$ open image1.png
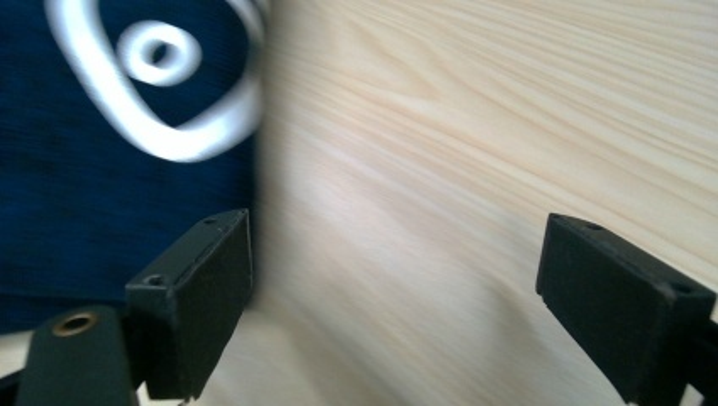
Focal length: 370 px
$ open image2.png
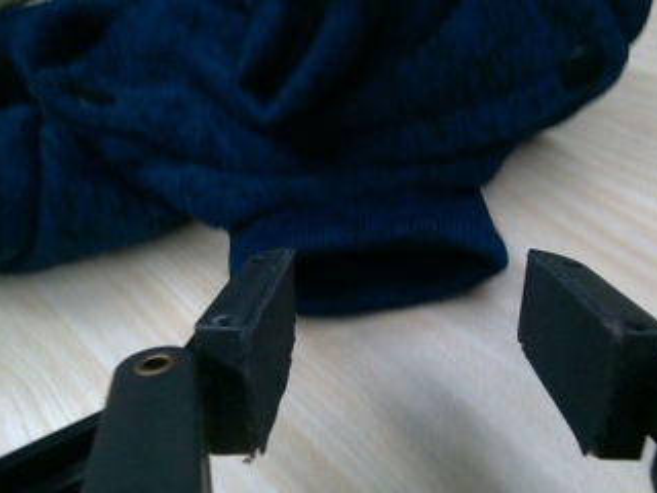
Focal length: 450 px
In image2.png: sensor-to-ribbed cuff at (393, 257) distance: 6.3 inches
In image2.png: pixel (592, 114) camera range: 7.7 inches
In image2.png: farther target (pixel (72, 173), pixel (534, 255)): pixel (72, 173)
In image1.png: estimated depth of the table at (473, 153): 5.7 inches
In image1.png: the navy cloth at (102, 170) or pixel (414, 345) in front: pixel (414, 345)
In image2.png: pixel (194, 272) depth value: 6.9 inches
